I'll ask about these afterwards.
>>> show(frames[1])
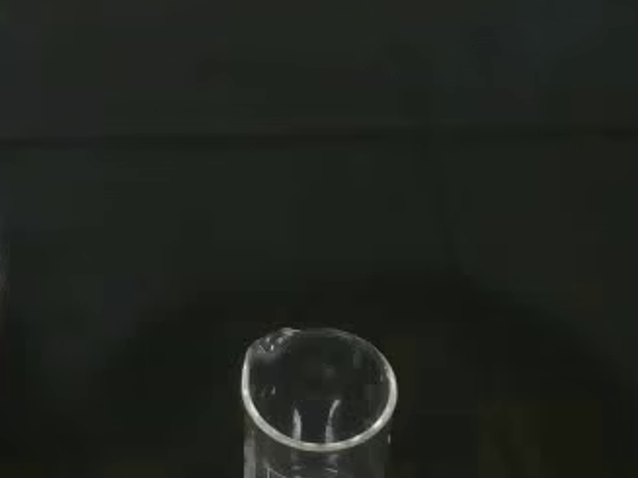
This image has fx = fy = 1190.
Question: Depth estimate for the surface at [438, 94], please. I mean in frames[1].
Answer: 84.2 cm

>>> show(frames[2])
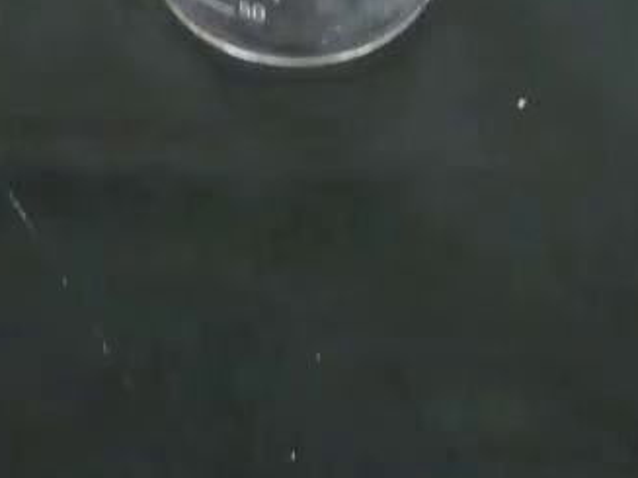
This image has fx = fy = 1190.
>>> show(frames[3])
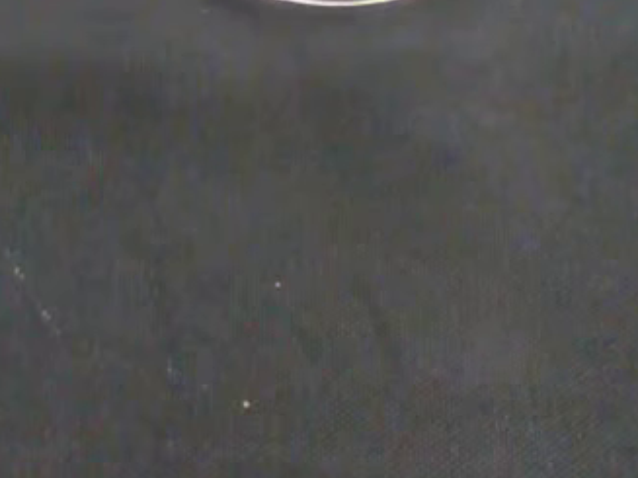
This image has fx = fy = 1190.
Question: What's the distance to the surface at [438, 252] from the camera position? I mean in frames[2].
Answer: 22.5 cm

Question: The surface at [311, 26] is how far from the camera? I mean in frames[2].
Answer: 22.8 cm

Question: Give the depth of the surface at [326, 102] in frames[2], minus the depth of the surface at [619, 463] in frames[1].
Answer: -38.2 cm

